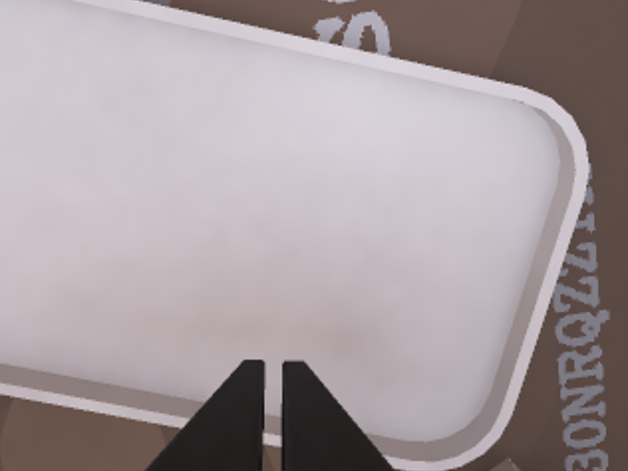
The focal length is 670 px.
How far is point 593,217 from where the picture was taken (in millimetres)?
175

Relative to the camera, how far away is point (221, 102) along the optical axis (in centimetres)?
15.8

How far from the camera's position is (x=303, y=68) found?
6.17 inches

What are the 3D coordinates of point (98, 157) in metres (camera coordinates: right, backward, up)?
(-0.053, -0.160, 0.019)

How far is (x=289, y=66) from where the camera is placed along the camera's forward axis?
0.513ft

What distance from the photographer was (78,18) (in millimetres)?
151

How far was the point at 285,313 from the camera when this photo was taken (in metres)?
0.175

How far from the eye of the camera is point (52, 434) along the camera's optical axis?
18.5cm

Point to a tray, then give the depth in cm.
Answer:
(205, 213), 16.6 cm

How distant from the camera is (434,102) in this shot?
161mm
